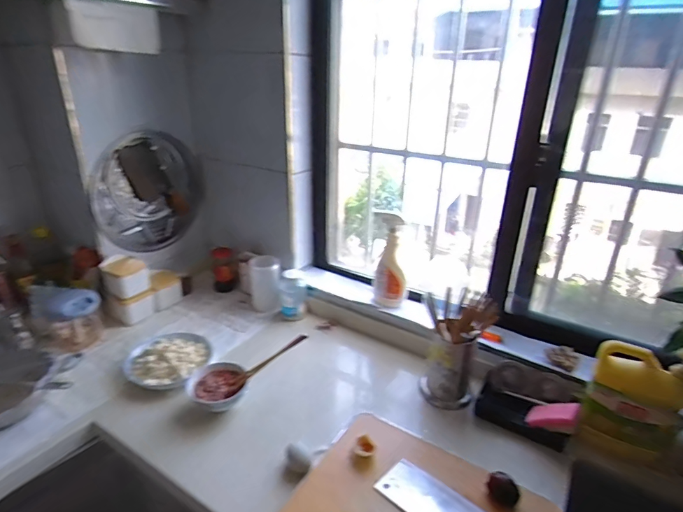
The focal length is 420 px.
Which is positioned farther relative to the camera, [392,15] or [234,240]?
[234,240]

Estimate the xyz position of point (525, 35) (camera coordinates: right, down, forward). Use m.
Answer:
(0.384, -0.461, 0.882)

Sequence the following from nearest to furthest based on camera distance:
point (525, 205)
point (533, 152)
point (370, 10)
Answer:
1. point (533, 152)
2. point (525, 205)
3. point (370, 10)

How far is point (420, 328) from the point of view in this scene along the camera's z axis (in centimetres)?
110.5

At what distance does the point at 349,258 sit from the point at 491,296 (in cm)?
49.7

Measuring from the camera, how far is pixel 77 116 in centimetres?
104.8

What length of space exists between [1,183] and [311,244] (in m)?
0.866

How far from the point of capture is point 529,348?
1.022 m

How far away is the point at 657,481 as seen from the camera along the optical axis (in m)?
0.796

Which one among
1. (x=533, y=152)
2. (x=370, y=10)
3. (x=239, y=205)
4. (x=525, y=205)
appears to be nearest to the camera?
(x=533, y=152)

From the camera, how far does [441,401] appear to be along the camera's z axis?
953 mm

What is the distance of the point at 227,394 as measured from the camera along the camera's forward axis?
0.906 metres

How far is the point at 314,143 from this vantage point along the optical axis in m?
1.185

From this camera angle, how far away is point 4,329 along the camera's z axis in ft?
3.302

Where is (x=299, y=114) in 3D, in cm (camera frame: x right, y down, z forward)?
(-11.1, -37.7, 112.4)

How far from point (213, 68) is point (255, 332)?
2.496 ft

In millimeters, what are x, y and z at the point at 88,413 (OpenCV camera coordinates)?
(-523, 325, 874)

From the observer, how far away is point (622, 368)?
765 mm

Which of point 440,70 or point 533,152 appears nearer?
point 533,152

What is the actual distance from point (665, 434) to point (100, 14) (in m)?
1.410

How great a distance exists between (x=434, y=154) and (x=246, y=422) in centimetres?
83.9

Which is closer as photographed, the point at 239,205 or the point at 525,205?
the point at 525,205

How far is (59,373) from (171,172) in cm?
62.7
